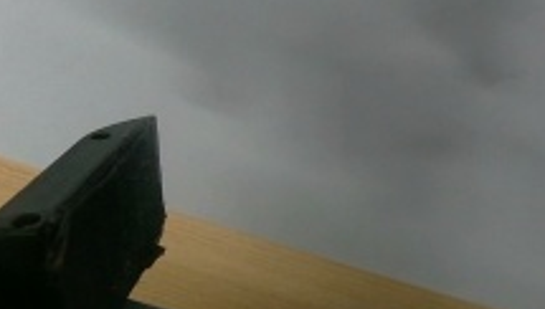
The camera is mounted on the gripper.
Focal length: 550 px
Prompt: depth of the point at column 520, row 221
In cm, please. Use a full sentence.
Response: Seen from the camera, the point at column 520, row 221 lies at a depth of 14.7 cm.

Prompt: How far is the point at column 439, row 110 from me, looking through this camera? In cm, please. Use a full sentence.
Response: The estimated depth of the point at column 439, row 110 from the camera is 13.7 cm.

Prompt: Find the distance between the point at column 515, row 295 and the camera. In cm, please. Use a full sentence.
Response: The z-distance from the camera to the point at column 515, row 295 is 15.6 cm.

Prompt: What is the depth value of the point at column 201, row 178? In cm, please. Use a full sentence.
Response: From the lens, the point at column 201, row 178 is about 14.9 cm away.

